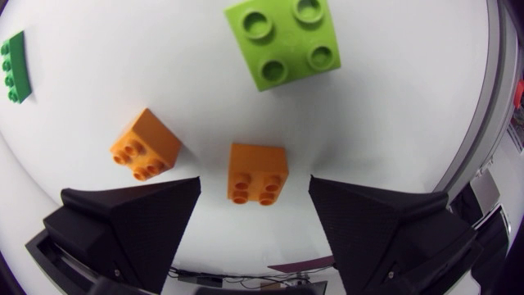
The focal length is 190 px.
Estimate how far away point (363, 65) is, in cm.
7.3
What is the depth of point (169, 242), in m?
0.069
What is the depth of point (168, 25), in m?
0.063
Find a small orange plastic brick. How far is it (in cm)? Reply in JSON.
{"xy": [258, 173], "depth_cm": 9.3}
